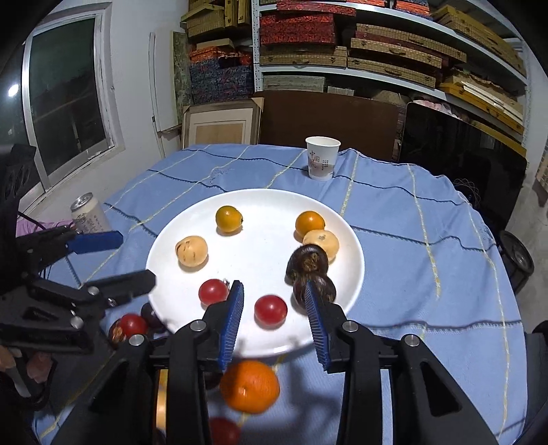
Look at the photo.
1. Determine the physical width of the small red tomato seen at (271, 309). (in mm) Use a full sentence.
The estimated width of the small red tomato seen at (271, 309) is 30 millimetres.
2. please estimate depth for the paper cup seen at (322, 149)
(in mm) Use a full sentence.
The paper cup seen at (322, 149) has a depth from the camera of 385 millimetres.
